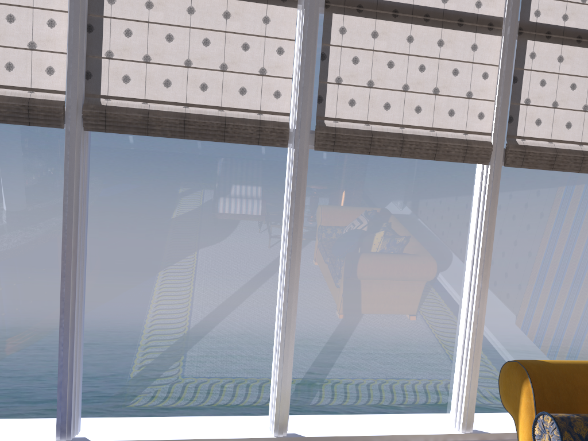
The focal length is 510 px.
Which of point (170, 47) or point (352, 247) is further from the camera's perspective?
point (352, 247)

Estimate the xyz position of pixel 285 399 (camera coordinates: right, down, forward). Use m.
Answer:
(-0.15, 1.28, 3.75)

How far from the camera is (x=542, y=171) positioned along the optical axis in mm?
27124

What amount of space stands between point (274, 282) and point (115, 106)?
2225cm

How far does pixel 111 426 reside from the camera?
18.1 feet

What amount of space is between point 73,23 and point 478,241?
10.6 ft

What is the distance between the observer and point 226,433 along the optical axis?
3.81 meters

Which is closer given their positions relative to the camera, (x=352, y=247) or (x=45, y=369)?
(x=45, y=369)

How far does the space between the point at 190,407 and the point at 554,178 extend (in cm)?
2185

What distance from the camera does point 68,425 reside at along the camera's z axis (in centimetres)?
351

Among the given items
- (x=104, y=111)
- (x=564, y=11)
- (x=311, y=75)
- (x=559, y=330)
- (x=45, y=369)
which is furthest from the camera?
(x=559, y=330)

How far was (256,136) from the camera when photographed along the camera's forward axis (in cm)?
351

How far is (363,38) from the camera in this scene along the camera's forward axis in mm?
3604

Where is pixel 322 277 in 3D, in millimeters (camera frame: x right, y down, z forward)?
(913, 2586, 25760)

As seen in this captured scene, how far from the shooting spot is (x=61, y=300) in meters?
3.41

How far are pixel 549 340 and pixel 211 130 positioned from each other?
1057 inches

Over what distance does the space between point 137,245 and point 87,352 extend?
5.18m

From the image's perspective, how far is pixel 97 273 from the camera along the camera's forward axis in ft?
75.0

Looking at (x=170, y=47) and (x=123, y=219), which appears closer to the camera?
(x=170, y=47)

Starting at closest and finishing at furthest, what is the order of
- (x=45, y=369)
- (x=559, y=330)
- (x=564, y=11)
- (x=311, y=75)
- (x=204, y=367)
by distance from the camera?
(x=311, y=75)
(x=564, y=11)
(x=45, y=369)
(x=204, y=367)
(x=559, y=330)

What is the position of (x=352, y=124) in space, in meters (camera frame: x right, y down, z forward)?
(0.34, -0.73, 3.66)

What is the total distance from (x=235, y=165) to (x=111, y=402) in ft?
41.4

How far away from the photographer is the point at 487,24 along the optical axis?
12.3ft
